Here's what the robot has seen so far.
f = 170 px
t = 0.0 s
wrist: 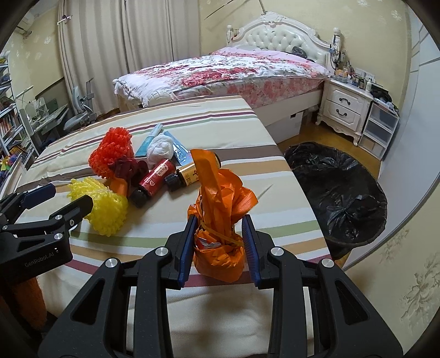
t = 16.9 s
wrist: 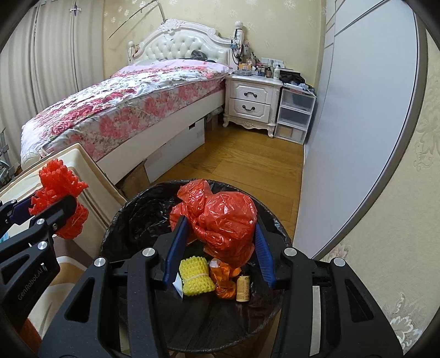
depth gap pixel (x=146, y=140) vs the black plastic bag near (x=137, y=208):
0.61 metres.
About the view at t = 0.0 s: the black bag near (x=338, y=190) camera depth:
0.35 metres.
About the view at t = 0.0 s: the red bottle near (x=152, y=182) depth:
0.19 metres.
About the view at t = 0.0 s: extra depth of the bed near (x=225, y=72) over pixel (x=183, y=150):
0.50 metres.
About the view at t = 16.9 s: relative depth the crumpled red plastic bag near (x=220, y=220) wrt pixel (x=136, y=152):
-0.72 metres.
